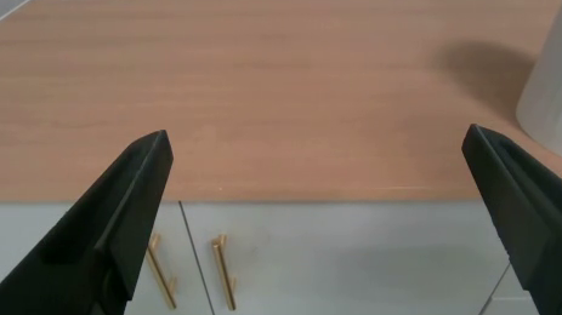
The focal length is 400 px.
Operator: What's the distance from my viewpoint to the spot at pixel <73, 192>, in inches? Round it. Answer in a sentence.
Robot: From the viewpoint of this photo, the spot at pixel <73, 192> is 16 inches away.
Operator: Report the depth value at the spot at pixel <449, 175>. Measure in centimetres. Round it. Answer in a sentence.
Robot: In camera coordinates, the spot at pixel <449, 175> has a depth of 39 centimetres.
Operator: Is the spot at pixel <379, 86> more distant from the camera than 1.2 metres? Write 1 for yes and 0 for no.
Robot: 0
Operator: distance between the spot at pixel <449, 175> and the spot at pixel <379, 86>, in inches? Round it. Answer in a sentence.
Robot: The spot at pixel <449, 175> and the spot at pixel <379, 86> sit about 7 inches from each other.
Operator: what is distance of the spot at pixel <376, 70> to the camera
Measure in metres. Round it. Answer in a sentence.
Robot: The camera is separated from the spot at pixel <376, 70> by 0.57 metres.
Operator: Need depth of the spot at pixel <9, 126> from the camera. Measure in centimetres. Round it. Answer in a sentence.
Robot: The camera is separated from the spot at pixel <9, 126> by 49 centimetres.
